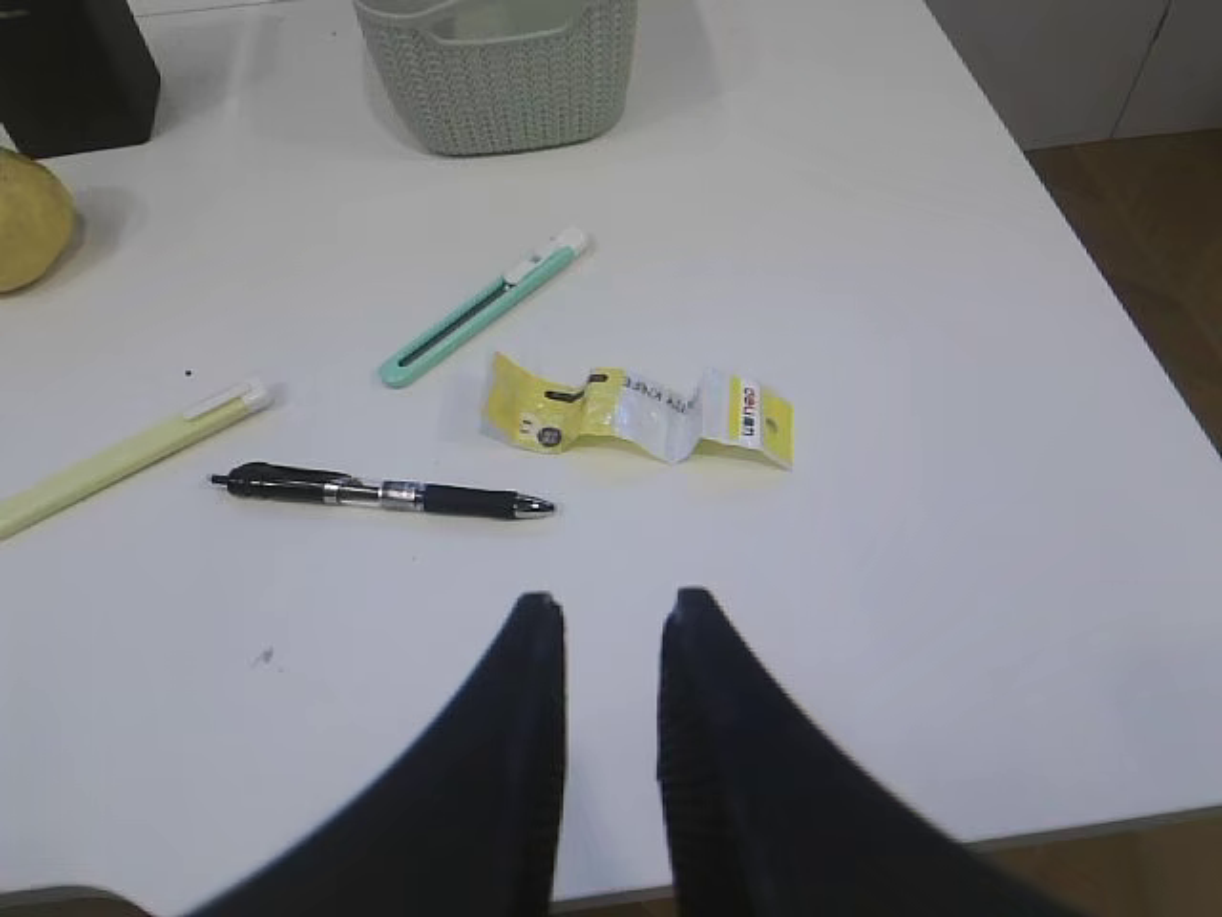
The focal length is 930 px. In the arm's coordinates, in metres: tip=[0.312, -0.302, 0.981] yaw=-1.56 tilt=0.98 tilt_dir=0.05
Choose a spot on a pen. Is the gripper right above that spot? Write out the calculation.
Pen: pixel (256, 478)
Spot straight below the gripper: (629, 855)
Offset right in the image ~ -0.152 m
Offset up in the image ~ 0.148 m
Image right, in the arm's axes = (cos(yaw), sin(yaw)) = (cos(-1.56), sin(-1.56)) = (0.011, -1.000)
Image up, in the arm's axes = (-sin(yaw), cos(yaw)) = (1.000, 0.011)
Move = offset right * image right + offset up * image up = -0.152 * (0.011, -1.000) + 0.148 * (1.000, 0.011) = (0.146, 0.154) m
Goal = tip + move = (0.312, -0.302) + (0.146, 0.154) = (0.458, -0.148) m
Distance to move = sqrt(0.146**2 + 0.154**2) = 0.212 m
Lined up (within 0.02 m)? 0.212 >= 0.02, so no
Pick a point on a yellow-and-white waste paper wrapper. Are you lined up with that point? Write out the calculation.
Yellow-and-white waste paper wrapper: pixel (541, 415)
Spot straight below the gripper: (629, 855)
Offset right in the image ~ -0.036 m
Offset up in the image ~ 0.180 m
Image right, in the arm's axes = (cos(yaw), sin(yaw)) = (cos(-1.56), sin(-1.56)) = (0.011, -1.000)
Image up, in the arm's axes = (-sin(yaw), cos(yaw)) = (1.000, 0.011)
Move = offset right * image right + offset up * image up = -0.036 * (0.011, -1.000) + 0.180 * (1.000, 0.011) = (0.180, 0.038) m
Goal = tip + move = (0.312, -0.302) + (0.180, 0.038) = (0.492, -0.264) m
Distance to move = sqrt(0.180**2 + 0.038**2) = 0.184 m
Lined up (within 0.02 m)? 0.184 >= 0.02, so no
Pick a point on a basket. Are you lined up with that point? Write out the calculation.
Basket: pixel (482, 75)
Spot straight below the gripper: (629, 855)
Offset right in the image ~ -0.068 m
Offset up in the image ~ 0.367 m
Image right, in the arm's axes = (cos(yaw), sin(yaw)) = (cos(-1.56), sin(-1.56)) = (0.011, -1.000)
Image up, in the arm's axes = (-sin(yaw), cos(yaw)) = (1.000, 0.011)
Move = offset right * image right + offset up * image up = -0.068 * (0.011, -1.000) + 0.367 * (1.000, 0.011) = (0.366, 0.072) m
Goal = tip + move = (0.312, -0.302) + (0.366, 0.072) = (0.678, -0.230) m
Distance to move = sqrt(0.366**2 + 0.072**2) = 0.373 m
Lined up (within 0.02 m)? 0.373 >= 0.02, so no
